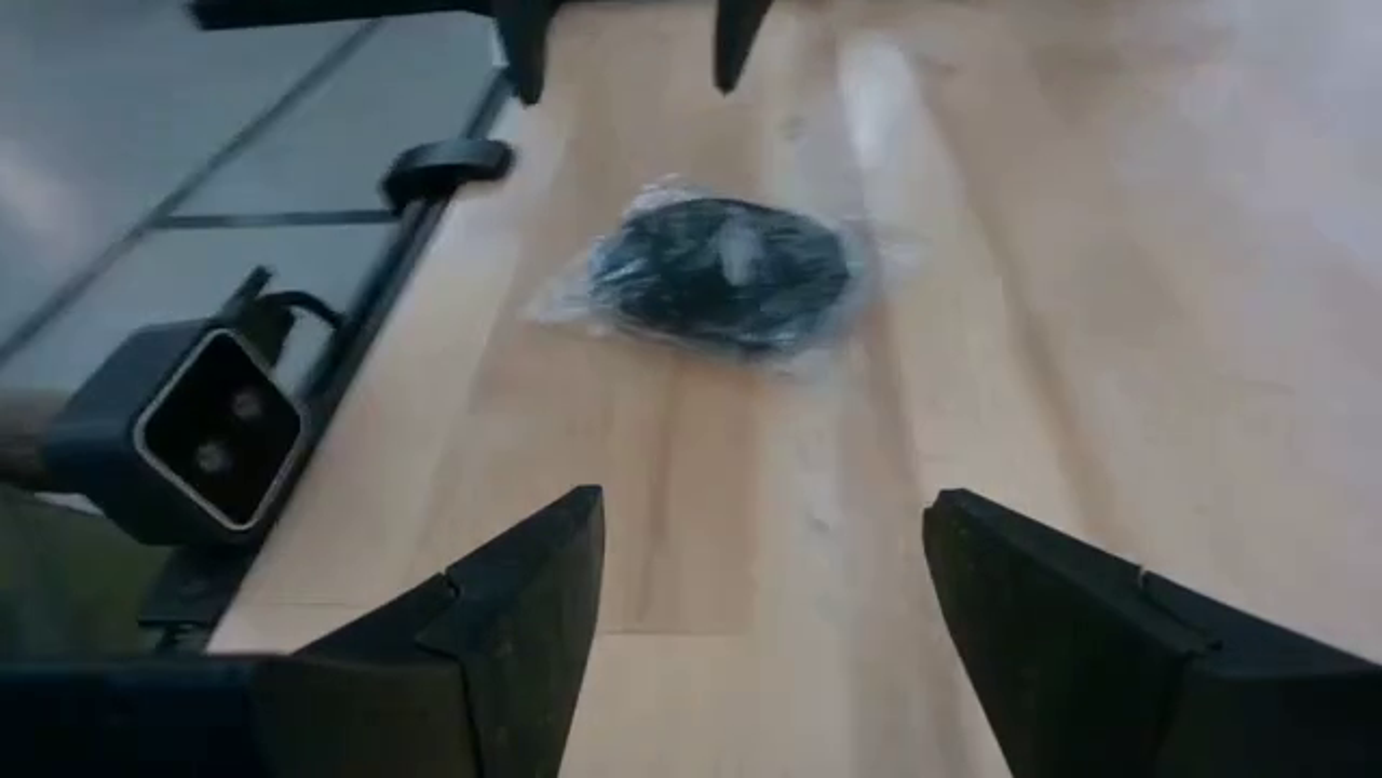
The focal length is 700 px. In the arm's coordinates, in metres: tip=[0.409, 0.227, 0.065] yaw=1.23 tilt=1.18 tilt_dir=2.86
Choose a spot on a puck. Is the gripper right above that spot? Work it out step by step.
Puck: at (724, 269)
Going straight down, the gripper lands at: (782, 693)
Offset right in the image ≈ -0.006 m
Offset up in the image ≈ 0.138 m
Image right, in the arm's axes = (cos(yaw), sin(yaw)) = (cos(1.23), sin(1.23)) = (0.334, 0.942)
Image up, in the arm's axes = (-sin(yaw), cos(yaw)) = (-0.942, 0.334)
Move = offset right × image right + offset up × image up = -0.006 × (0.334, 0.942) + 0.138 × (-0.942, 0.334) = (-0.132, 0.040) m
Goal = tip + move = (0.409, 0.227) + (-0.132, 0.040) = (0.277, 0.267) m
Distance to move = √((-0.132)² + 0.040²) = 0.138 m
Lined up (within 0.02 m)? 0.138 ≥ 0.02, so no
